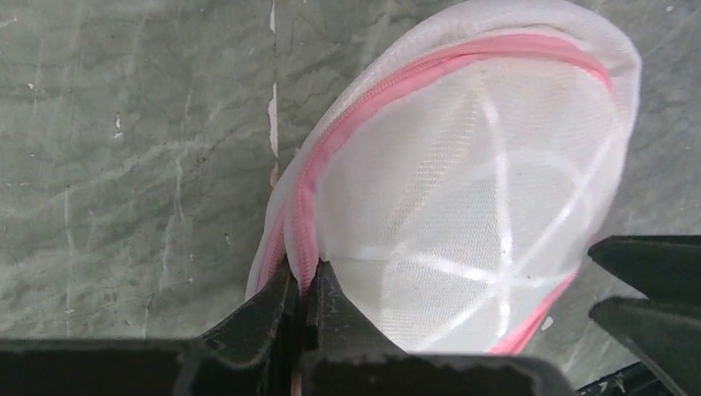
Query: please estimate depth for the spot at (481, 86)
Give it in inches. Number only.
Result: 5
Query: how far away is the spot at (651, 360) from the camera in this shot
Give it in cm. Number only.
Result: 16
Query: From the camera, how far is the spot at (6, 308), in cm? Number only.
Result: 13
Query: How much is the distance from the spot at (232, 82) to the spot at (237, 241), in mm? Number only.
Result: 55
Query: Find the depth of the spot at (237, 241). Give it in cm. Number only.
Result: 16
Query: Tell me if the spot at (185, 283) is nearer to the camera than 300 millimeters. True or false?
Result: True.
